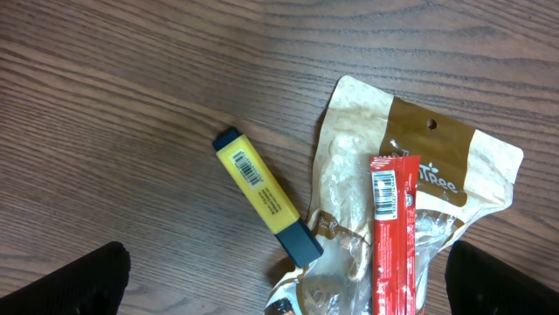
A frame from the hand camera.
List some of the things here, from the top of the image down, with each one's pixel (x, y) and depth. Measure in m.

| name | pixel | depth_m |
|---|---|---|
| clear plastic pouch | [466, 174] | 0.206 |
| red snack packet | [394, 178] | 0.186 |

